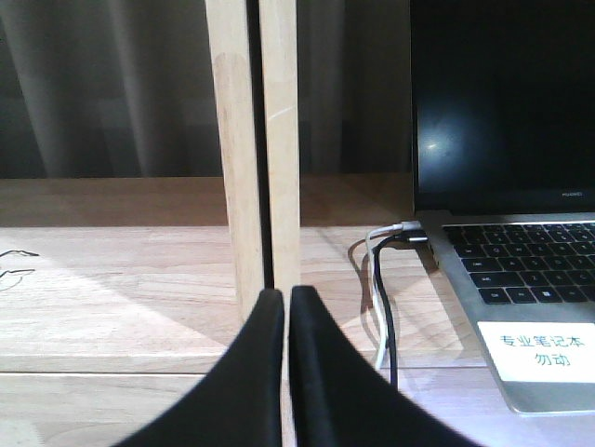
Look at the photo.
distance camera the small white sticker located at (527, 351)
305 mm
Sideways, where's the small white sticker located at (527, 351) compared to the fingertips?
right by 159 mm
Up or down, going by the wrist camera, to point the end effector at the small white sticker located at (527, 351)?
down
